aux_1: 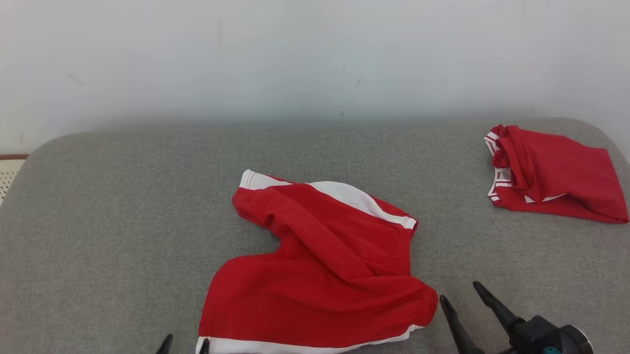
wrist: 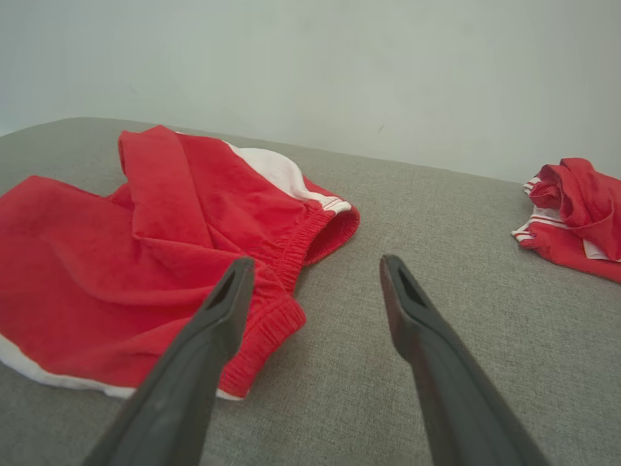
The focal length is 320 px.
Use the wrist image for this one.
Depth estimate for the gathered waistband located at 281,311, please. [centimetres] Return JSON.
{"result_cm": 14.4}
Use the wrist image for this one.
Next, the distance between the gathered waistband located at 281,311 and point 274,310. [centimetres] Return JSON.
{"result_cm": 0.3}
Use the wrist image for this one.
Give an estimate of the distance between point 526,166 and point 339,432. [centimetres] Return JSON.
{"result_cm": 52.3}
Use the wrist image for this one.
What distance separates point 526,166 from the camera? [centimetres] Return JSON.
{"result_cm": 49.4}
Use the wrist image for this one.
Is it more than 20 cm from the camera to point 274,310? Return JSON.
{"result": false}
